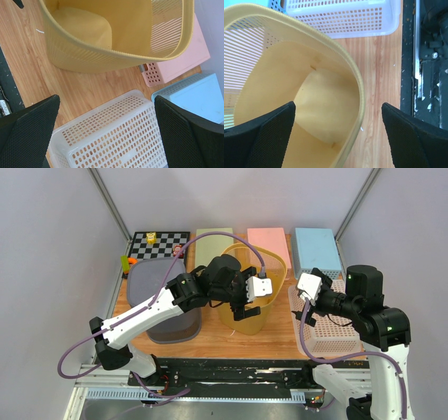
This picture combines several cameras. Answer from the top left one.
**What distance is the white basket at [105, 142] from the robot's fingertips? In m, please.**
Roughly 0.284 m.

